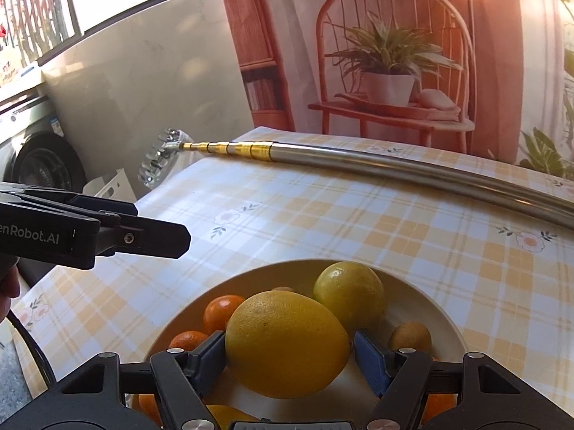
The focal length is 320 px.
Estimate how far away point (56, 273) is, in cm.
34.6
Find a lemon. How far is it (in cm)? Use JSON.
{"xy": [286, 344], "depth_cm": 11.7}
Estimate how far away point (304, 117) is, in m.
0.877
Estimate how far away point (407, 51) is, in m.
0.566
